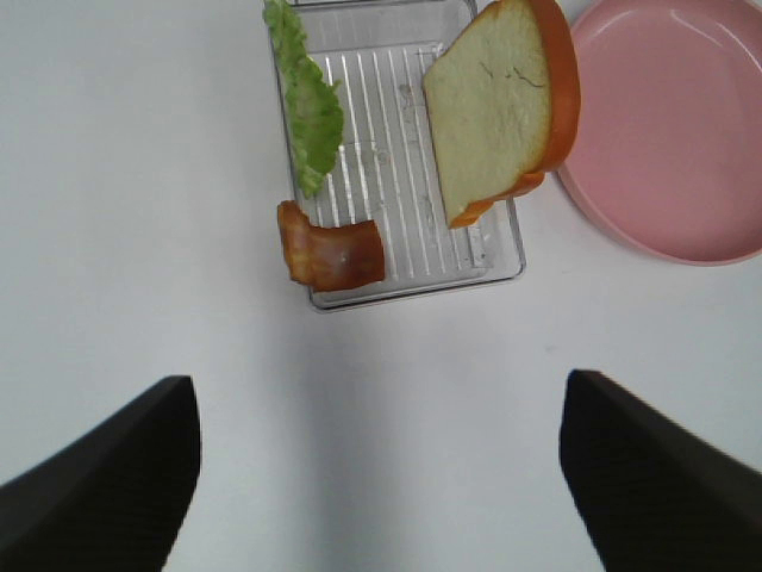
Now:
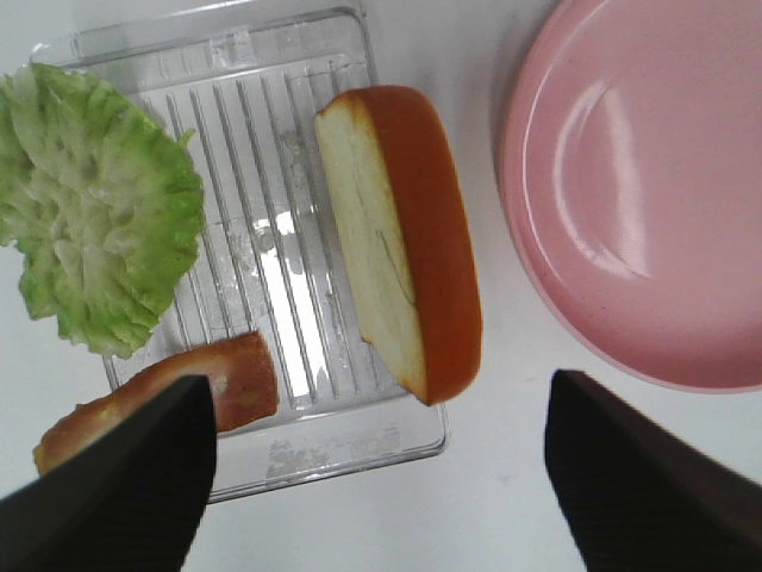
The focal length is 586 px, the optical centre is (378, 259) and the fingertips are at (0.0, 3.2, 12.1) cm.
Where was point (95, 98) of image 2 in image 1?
[296, 38]
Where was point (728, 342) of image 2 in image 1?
[708, 243]
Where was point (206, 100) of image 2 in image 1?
[350, 61]
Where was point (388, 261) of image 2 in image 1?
[518, 83]
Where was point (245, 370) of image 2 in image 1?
[363, 245]
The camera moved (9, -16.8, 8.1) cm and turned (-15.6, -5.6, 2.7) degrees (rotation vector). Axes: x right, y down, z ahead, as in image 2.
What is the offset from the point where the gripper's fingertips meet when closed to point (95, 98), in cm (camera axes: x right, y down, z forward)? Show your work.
In image 1: (296, 38)
Lens distortion: small
Corrected for the turn = (296, 38) rotated by (15.6, 5.6, -2.7) degrees = (330, -163)
Shift in y = -163 − 98 = -261 px
Pixels from centre = -163 − 259 = -422 px
Depth = (focal length × move down − pixels from centre × move ahead) / shift = (586 × (-16.8) − (-422) × 8.1) / (-261) = (-9844.8 − (-3418.2)) / (-261) = -6426.6 / (-261) = 24.6 cm
Right of the camera ≈ -11.7 cm
Down from the camera ≈ -6.7 cm
From the fingertips = (right, down, depth) − fingertips = (-11.7, -6.7, 24.6) − (0.0, 3.2, 12.1) = (-11.7, -9.9, 12.5) cm
Between the fingers? no
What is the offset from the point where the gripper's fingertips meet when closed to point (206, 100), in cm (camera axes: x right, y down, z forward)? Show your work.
In image 1: (350, 61)
Lens distortion: small
Corrected for the turn = (350, 61) rotated by (15.6, 5.6, -2.7) degrees = (393, -140)
Shift in y = -140 − 100 = -240 px
Pixels from centre = -140 − 259 = -399 px
Depth = (focal length × move down − pixels from centre × move ahead) / shift = (586 × (-16.8) − (-399) × 8.1) / (-240) = (-9844.8 − (-3231.9)) / (-240) = -6612.9 / (-240) = 27.6 cm
Right of the camera = (x − centre x) × depth / focal length = (206 − 378) × 27.6 / 586 = -8.1 cm
Down from the camera = (y − centre y) × depth / focal length = (100 − 259) × 27.6 / 586 = -7.5 cm
From the fingertips = (right, down, depth) − fingertips = (-8.1, -7.5, 27.6) − (0.0, 3.2, 12.1) = (-8.1, -10.7, 15.5) cm
Between the fingers? no
